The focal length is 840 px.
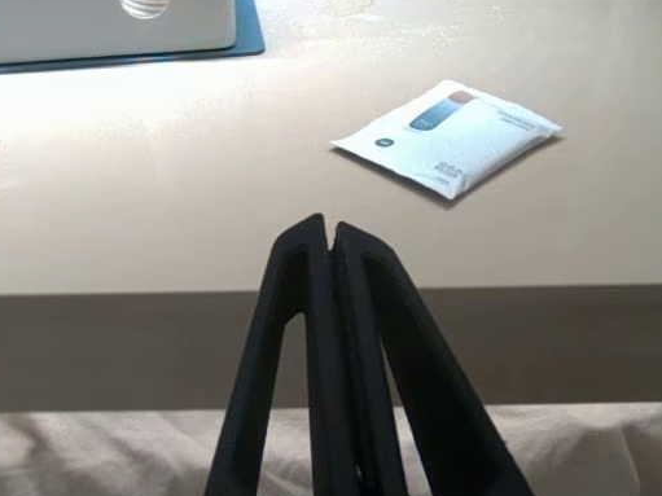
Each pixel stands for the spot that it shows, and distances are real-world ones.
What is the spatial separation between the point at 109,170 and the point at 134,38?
169mm

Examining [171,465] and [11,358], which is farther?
[171,465]

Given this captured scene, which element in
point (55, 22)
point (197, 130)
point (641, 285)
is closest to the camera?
point (641, 285)

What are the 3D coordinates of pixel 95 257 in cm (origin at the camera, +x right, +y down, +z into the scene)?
(-13.4, 0.5, 46.7)

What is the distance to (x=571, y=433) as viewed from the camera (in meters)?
0.74

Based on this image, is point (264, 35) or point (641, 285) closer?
point (641, 285)

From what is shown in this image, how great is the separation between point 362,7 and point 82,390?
0.45 metres

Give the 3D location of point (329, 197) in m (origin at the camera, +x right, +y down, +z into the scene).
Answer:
(-0.003, -0.031, 0.520)

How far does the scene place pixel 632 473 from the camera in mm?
742

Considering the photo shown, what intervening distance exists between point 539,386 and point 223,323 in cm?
18.9

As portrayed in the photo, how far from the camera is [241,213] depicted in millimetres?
505

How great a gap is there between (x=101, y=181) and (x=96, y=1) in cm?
18.9

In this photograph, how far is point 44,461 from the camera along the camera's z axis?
2.435 ft

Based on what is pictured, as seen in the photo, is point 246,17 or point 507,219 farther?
point 246,17

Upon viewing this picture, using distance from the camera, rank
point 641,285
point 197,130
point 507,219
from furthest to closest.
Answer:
point 197,130 > point 507,219 > point 641,285

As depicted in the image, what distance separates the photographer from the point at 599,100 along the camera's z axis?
0.62 metres

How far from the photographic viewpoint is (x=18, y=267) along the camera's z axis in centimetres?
45.7

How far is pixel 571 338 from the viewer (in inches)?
18.76

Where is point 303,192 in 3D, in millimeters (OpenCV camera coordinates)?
(-19, -34, 522)

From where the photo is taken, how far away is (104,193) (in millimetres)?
518

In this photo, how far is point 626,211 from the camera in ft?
1.68

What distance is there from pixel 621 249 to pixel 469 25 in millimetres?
317

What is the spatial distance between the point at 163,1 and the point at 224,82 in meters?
0.08
